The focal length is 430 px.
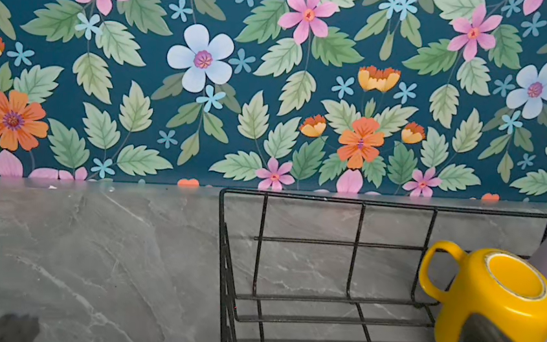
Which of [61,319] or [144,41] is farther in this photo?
[144,41]

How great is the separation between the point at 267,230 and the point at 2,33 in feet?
1.342

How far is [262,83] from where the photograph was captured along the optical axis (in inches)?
23.22

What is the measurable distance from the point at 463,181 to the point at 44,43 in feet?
2.176

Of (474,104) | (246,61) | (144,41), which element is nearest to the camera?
(144,41)

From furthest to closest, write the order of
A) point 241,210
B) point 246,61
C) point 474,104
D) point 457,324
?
point 474,104 → point 241,210 → point 246,61 → point 457,324

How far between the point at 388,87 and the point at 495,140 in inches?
8.36

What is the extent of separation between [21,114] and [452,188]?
2.194ft

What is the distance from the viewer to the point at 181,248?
1.801 feet

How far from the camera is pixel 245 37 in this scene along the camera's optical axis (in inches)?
21.57

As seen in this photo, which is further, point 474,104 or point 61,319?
point 474,104

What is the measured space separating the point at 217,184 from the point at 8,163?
0.983ft

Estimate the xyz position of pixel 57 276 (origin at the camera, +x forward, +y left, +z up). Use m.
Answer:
(0.488, 0.240, -0.105)

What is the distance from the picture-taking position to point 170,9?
51.0 cm

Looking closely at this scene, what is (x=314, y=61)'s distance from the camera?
0.584 meters

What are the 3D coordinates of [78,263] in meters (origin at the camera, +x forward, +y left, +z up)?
(0.503, 0.223, -0.095)

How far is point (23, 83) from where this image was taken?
534 mm

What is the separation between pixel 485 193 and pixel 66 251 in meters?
0.651

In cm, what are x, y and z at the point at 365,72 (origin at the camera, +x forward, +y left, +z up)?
(60.7, -12.7, 13.2)

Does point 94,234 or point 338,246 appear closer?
point 94,234

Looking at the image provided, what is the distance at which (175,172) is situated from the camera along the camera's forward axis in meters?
0.647

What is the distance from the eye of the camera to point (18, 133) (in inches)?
22.59

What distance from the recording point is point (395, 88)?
2.063 feet
